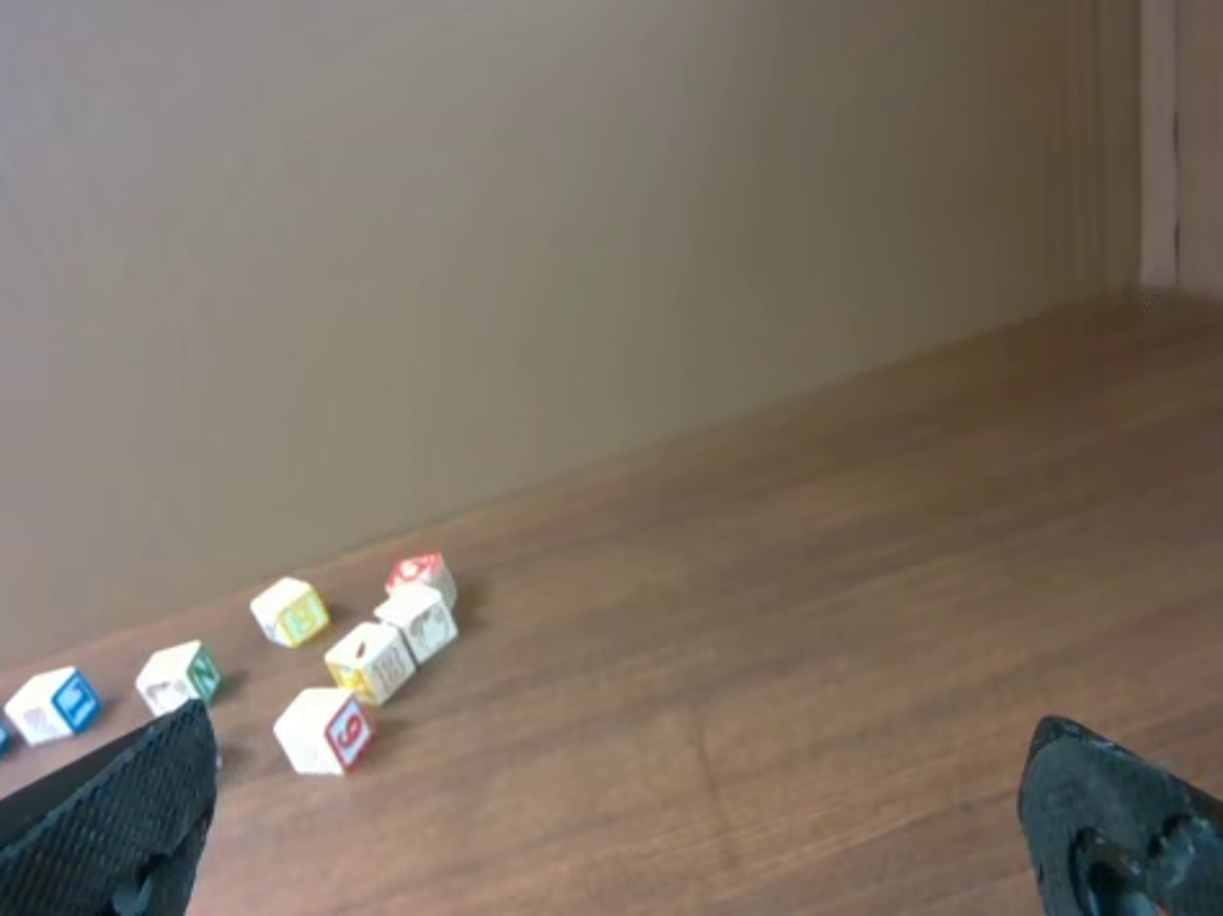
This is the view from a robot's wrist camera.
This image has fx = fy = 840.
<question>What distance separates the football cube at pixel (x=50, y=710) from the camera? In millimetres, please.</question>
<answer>498mm.</answer>
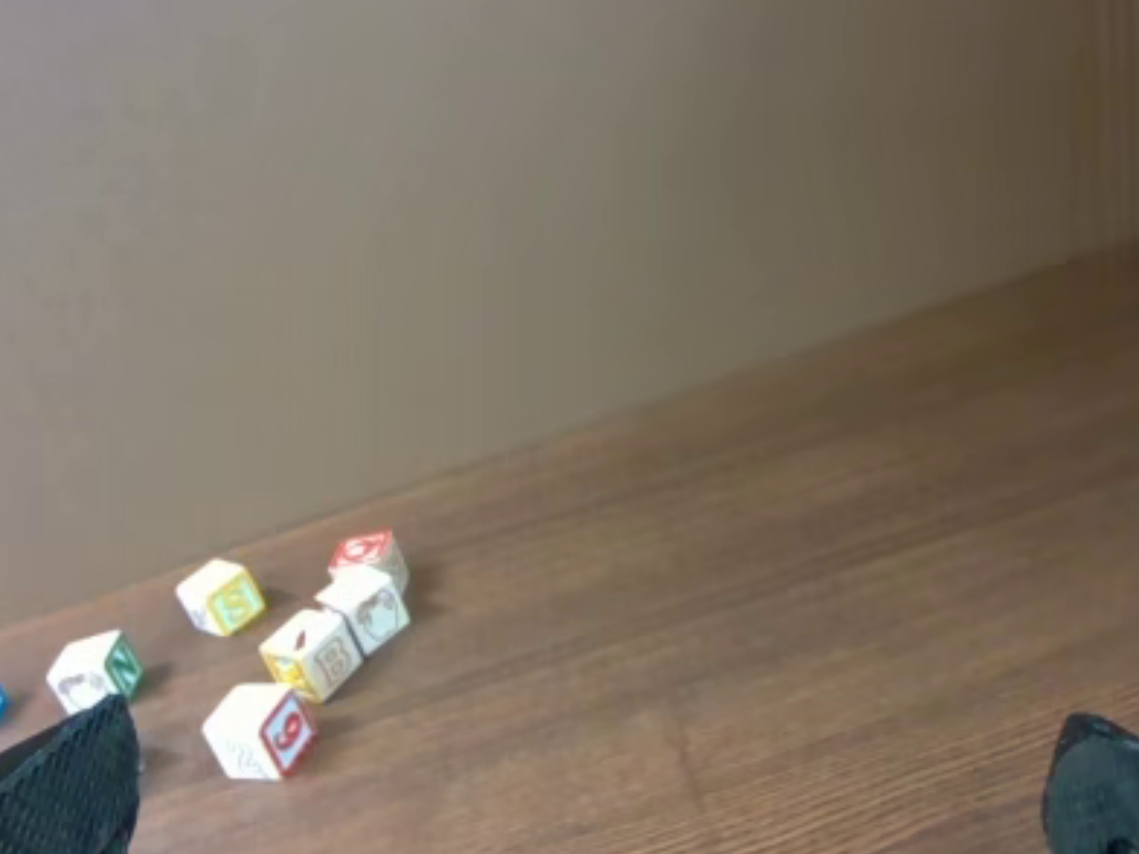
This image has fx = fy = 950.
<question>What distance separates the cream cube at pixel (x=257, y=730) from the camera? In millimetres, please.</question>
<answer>394mm.</answer>
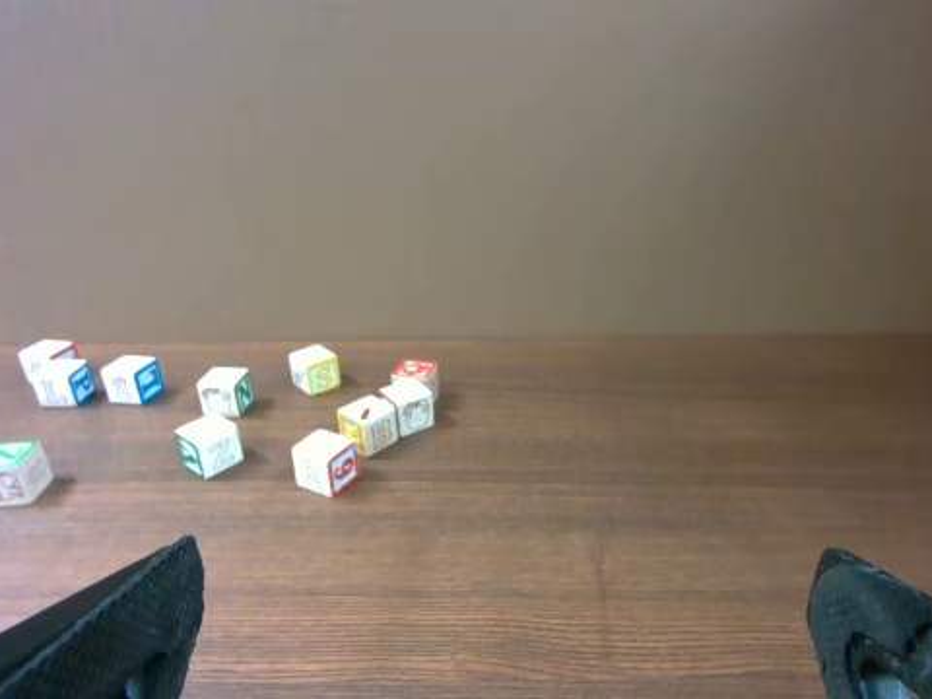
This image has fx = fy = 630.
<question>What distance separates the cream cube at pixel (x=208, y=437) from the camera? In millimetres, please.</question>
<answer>425mm.</answer>
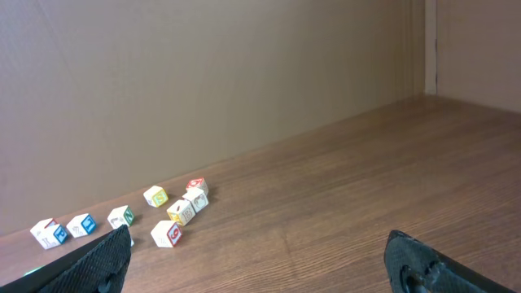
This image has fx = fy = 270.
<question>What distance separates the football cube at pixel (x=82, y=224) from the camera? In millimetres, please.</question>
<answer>500mm.</answer>
